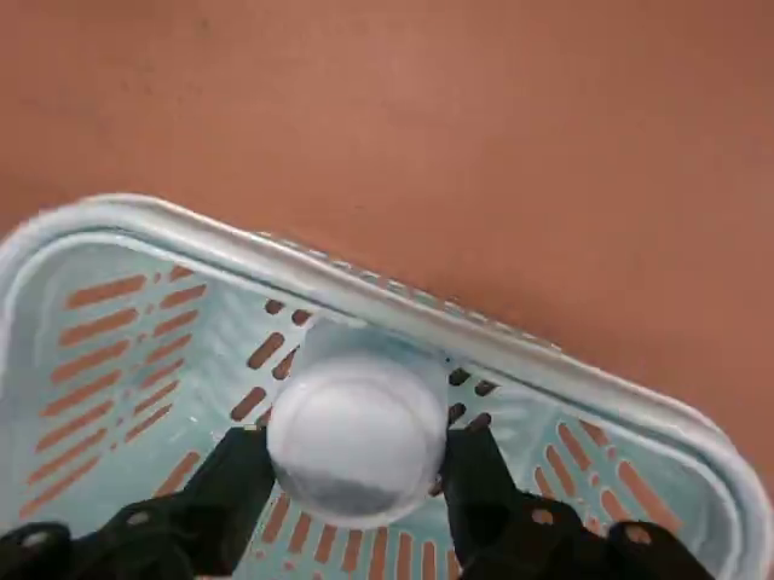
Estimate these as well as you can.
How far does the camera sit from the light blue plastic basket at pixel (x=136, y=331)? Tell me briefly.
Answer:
Around 22.9 centimetres.
